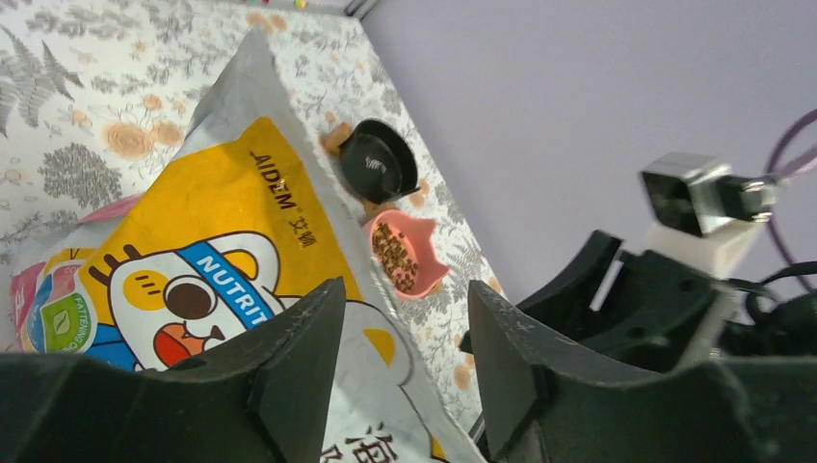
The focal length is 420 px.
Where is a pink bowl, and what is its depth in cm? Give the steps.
Location: (415, 229)
Opposite edges: (389, 210), (432, 286)
Span in pixels = sqrt((432 - 389)^2 + (286 - 210)^2) = 87 px
Physical span: about 12.4 cm
Depth = focal length * physical span / span in pixels = 420 * 12.4 / 87 = 59.9 cm
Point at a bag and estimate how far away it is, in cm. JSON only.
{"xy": [179, 267], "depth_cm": 20.6}
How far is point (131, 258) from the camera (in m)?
0.20
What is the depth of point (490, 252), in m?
0.84
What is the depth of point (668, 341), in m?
0.20
